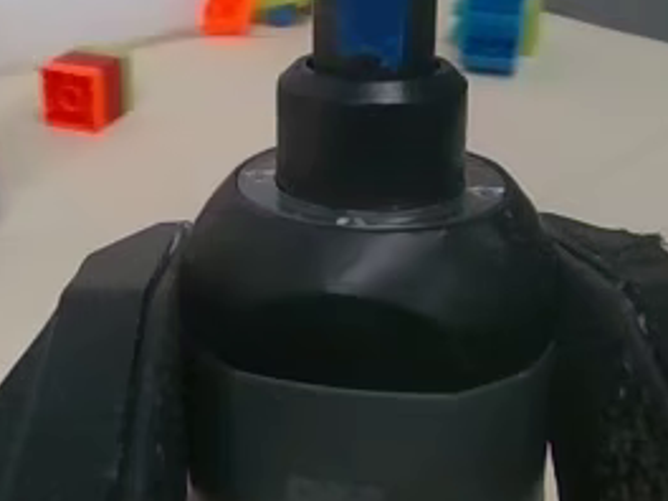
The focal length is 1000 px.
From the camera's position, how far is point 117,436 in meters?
0.07

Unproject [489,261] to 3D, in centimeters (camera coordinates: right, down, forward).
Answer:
(1.2, 0.1, 8.0)

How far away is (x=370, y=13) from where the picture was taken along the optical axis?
78 mm

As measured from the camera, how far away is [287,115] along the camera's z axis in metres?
0.08

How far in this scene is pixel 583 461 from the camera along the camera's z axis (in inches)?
3.29

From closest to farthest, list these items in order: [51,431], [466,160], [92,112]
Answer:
[51,431] → [466,160] → [92,112]

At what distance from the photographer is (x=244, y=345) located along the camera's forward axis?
3.17 inches

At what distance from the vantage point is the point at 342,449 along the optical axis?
0.261 feet

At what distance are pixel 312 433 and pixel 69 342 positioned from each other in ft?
0.07

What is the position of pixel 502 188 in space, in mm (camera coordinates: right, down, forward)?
(14, -5, 86)

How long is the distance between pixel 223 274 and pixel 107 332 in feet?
0.04

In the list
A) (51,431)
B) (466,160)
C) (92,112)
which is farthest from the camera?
(92,112)

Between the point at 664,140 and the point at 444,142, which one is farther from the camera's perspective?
the point at 664,140

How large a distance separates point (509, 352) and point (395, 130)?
0.064 feet

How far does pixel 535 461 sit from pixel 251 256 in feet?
0.10

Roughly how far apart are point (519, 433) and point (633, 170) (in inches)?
16.15

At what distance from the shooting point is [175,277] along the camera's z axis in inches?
3.42

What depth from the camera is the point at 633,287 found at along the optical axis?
0.254 feet

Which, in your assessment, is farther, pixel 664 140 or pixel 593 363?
pixel 664 140

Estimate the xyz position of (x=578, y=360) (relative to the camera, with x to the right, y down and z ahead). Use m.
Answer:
(0.019, 0.009, 0.083)

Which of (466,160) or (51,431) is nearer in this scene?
(51,431)

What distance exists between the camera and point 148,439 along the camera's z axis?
0.227 ft
